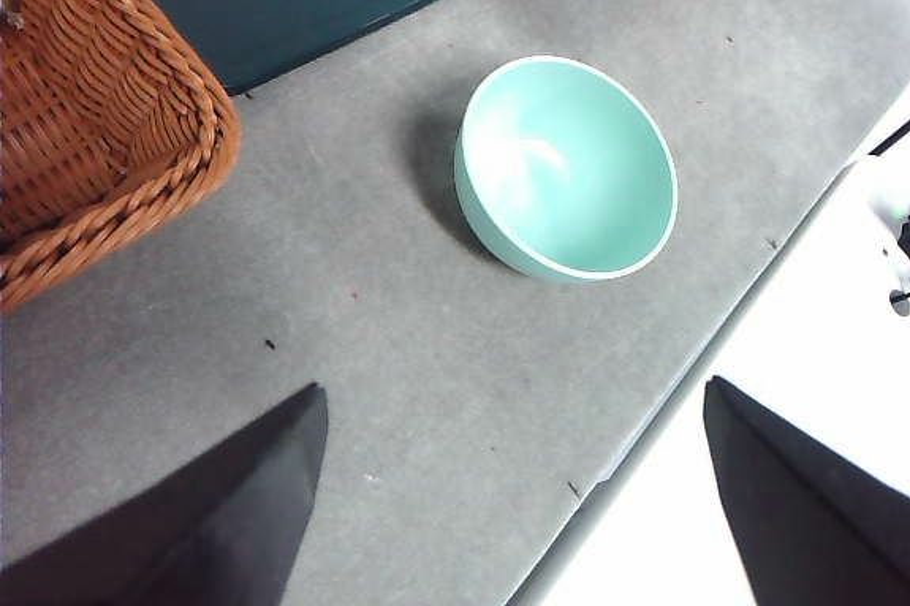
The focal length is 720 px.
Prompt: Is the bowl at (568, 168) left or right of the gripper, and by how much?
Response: 0.028 m to the right.

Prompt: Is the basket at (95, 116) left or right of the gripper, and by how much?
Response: Close to 0.176 m to the left.

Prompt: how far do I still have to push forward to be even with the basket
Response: Approximately 0.192 m.

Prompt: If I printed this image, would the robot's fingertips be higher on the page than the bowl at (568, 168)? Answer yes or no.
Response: No.

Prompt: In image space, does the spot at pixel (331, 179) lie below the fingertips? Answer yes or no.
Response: No.

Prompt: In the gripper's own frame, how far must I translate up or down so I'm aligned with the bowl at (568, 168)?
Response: You'd move 0.041 m down.

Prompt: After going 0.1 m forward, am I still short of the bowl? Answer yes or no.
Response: yes

